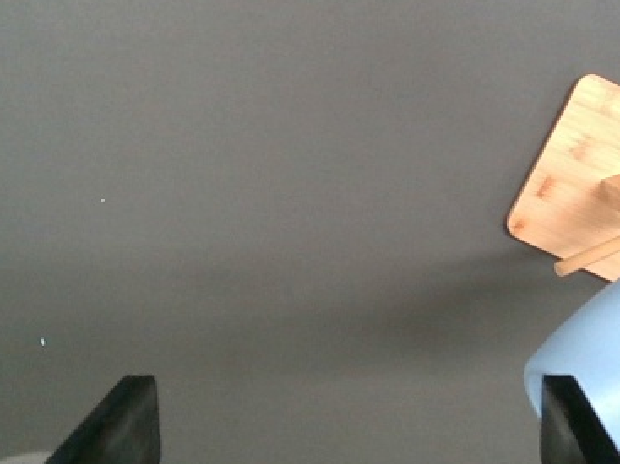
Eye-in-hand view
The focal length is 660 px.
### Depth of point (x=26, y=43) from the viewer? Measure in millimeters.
around 618 mm

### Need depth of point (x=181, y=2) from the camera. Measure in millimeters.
around 587 mm

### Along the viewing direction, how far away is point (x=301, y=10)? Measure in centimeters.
around 57.2 cm

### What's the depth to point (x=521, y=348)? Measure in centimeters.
around 61.8 cm

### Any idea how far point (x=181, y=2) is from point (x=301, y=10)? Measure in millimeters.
around 109 mm

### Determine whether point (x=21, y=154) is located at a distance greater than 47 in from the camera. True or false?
false

